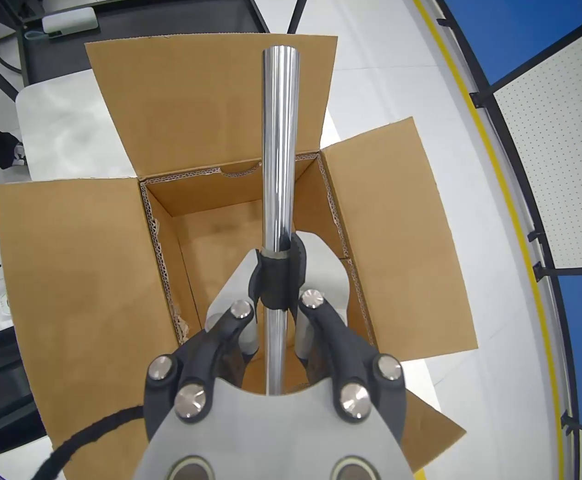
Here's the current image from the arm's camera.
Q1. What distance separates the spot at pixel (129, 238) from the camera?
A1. Approximately 8.5 inches.

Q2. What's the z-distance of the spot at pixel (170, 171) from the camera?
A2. Approximately 9.5 inches.

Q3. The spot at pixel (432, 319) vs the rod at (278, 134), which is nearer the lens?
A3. The rod at (278, 134).

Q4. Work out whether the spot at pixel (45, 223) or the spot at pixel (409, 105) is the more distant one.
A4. The spot at pixel (409, 105).

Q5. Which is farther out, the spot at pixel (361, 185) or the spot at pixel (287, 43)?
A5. The spot at pixel (361, 185).

